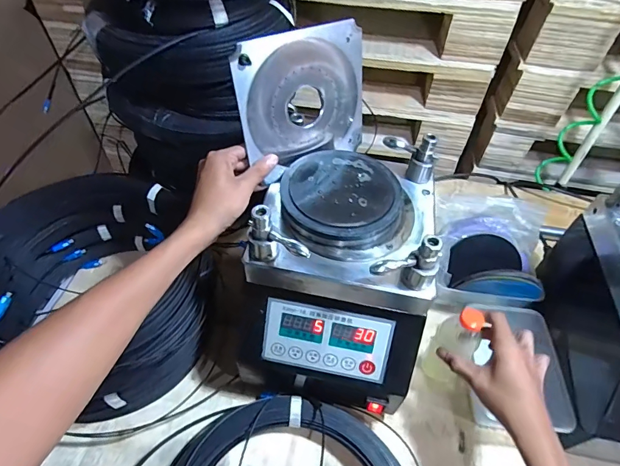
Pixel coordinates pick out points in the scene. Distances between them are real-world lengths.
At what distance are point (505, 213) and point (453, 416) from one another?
1.099 feet

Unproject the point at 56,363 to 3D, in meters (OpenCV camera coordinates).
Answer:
(-0.190, 0.097, 0.289)

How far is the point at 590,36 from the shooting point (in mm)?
730

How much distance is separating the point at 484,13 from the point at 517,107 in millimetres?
219

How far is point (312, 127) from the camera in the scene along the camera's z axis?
0.499m

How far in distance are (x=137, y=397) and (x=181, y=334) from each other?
0.110 metres

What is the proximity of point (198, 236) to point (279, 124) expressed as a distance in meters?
0.172

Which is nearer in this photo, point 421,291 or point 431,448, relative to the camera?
point 421,291

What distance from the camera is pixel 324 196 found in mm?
464

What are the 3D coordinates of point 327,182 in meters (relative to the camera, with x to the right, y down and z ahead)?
(0.022, -0.063, 0.480)

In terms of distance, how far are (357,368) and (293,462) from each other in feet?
0.545

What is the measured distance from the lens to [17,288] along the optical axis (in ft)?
1.926

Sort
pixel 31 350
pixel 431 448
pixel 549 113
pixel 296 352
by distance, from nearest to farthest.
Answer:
pixel 31 350
pixel 296 352
pixel 431 448
pixel 549 113

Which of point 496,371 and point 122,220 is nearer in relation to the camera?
point 496,371

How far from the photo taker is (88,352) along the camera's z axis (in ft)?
1.012

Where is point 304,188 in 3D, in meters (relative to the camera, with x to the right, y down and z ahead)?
(-0.007, -0.054, 0.470)

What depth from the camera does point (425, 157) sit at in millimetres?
505

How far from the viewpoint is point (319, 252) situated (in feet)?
1.458

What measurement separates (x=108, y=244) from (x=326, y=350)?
18.00 inches

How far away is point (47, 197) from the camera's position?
57.1 centimetres

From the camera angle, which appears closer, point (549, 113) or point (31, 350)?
point (31, 350)

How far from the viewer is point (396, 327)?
0.457 metres

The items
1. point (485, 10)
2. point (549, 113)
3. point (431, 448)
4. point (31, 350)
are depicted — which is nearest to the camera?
point (31, 350)
